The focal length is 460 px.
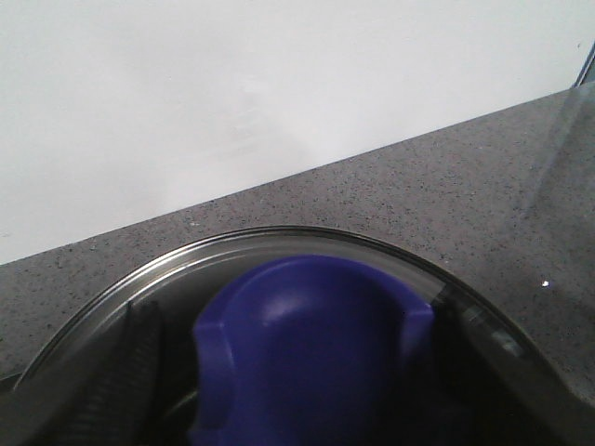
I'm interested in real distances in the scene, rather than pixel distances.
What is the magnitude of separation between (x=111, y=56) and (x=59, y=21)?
34 millimetres

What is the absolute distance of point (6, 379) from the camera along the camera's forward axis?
0.283 m

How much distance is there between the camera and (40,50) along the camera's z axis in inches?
10.72

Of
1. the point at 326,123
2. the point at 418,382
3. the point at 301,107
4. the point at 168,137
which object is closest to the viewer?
the point at 418,382

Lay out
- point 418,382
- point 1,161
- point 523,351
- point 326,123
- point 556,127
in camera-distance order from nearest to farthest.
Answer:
1. point 418,382
2. point 523,351
3. point 1,161
4. point 326,123
5. point 556,127

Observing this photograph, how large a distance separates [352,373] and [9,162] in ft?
0.948

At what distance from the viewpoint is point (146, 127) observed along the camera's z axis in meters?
0.338

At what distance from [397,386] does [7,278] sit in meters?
0.334

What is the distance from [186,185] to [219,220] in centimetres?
4.1

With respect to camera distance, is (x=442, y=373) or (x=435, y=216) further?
(x=435, y=216)

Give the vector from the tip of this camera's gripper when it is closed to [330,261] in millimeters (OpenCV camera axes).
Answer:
(9, -18, 3)

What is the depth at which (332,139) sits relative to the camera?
1.487 ft

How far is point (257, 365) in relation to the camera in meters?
0.103

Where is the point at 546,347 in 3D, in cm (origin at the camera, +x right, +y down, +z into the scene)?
(17.6, 10.2, 32.9)

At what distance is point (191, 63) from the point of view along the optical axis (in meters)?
0.326

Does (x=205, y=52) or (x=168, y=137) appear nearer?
(x=205, y=52)

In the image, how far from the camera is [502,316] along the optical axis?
16.3 centimetres

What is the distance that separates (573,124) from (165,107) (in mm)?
470

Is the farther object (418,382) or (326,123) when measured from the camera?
(326,123)

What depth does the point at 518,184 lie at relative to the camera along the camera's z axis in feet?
1.514

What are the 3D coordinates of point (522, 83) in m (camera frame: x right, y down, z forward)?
(0.276, -0.149, 0.568)

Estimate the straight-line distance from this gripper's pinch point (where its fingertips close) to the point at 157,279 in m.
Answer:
0.078

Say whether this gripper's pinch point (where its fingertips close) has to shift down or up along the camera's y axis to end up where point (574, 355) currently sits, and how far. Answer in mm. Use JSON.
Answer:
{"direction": "down", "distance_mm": 73}

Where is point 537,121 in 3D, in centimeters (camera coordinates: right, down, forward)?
(28.4, -9.9, 54.7)

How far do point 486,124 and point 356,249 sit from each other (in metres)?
0.418

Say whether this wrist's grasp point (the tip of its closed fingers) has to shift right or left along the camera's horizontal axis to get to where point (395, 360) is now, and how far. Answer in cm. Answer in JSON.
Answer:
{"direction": "right", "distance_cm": 2.3}

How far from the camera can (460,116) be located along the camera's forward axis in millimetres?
544
